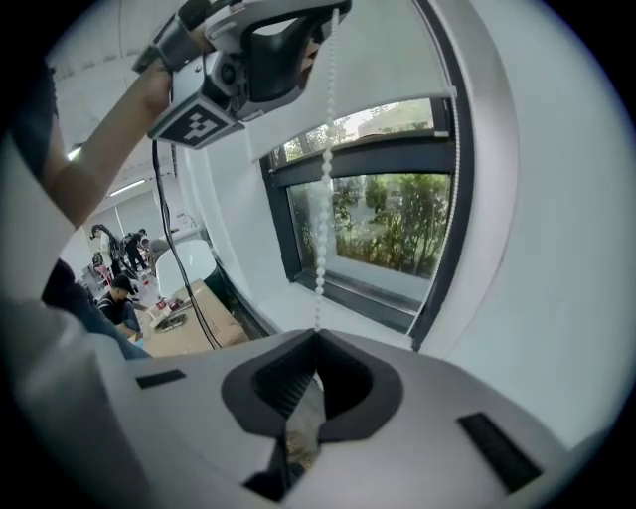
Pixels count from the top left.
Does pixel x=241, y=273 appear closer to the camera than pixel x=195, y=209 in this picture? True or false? True.
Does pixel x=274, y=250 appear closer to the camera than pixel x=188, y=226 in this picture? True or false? True.
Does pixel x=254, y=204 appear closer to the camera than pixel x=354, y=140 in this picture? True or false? False.
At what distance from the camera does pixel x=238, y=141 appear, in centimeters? 51.6 centimeters.
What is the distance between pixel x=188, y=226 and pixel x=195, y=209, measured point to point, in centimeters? 29.4 centimeters.
